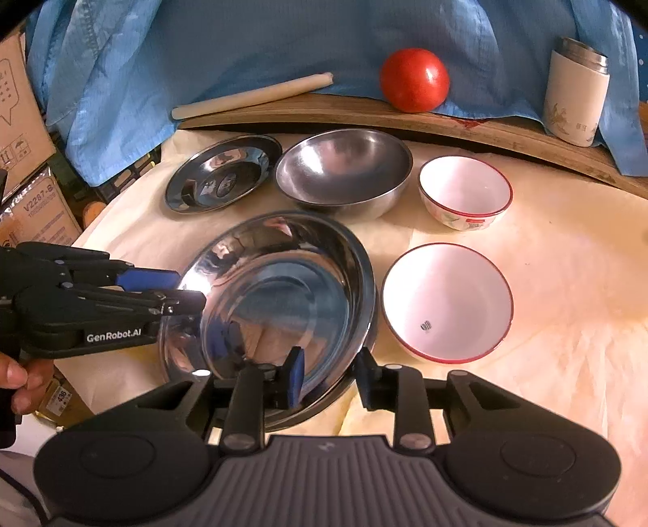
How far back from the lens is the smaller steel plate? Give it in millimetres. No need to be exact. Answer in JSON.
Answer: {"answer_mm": 370}
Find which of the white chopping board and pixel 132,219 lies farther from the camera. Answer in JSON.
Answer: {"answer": null}
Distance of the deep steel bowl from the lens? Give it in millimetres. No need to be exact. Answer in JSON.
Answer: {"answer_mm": 279}
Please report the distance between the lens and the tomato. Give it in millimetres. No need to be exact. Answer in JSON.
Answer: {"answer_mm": 224}
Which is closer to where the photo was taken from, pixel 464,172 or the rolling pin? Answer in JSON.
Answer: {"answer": "pixel 464,172"}
